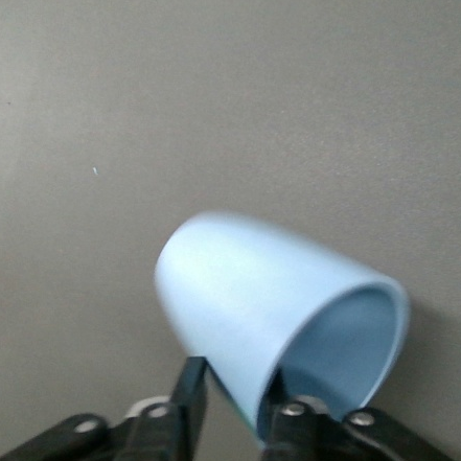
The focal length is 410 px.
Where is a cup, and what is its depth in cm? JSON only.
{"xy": [260, 300], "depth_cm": 14.0}
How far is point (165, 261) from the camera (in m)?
0.191
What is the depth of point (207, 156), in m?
0.265
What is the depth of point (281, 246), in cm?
17.7
